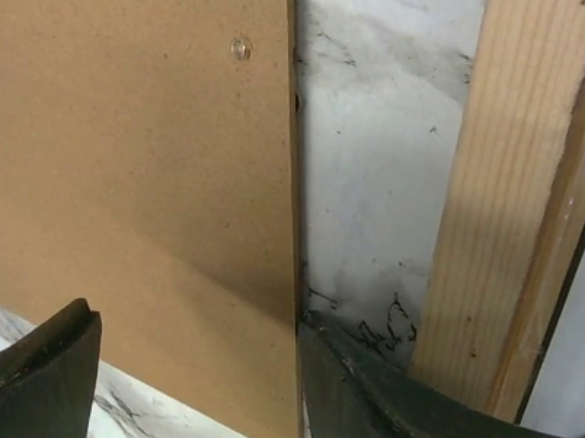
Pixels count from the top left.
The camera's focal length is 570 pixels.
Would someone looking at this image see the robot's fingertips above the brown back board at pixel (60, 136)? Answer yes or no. No.
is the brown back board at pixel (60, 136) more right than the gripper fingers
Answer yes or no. No.
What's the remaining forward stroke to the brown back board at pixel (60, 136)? 6.6 centimetres.
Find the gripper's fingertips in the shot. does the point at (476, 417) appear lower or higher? Lower.
